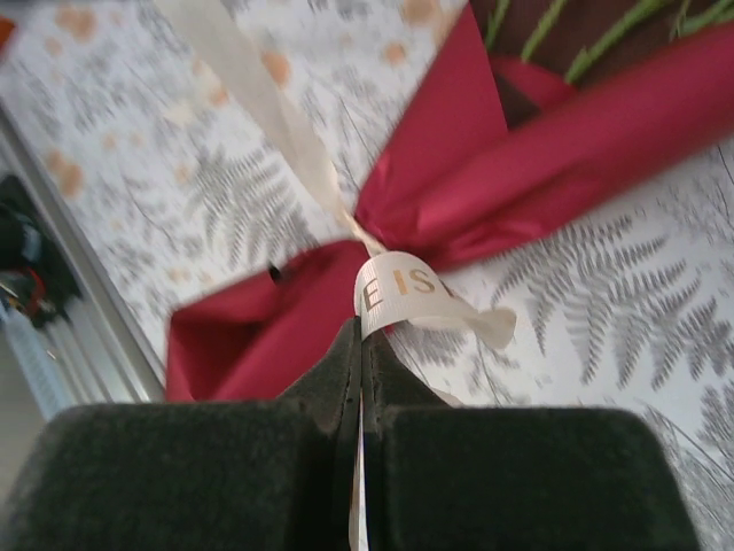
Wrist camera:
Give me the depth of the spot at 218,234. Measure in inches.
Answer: roughly 15.9 in
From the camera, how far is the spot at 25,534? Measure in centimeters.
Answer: roughly 2.9 cm
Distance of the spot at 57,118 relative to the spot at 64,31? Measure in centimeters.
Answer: roughly 10.6 cm
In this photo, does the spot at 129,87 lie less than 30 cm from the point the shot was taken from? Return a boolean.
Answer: false
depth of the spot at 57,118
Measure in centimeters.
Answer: roughly 51.5 cm
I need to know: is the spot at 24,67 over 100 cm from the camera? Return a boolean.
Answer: false
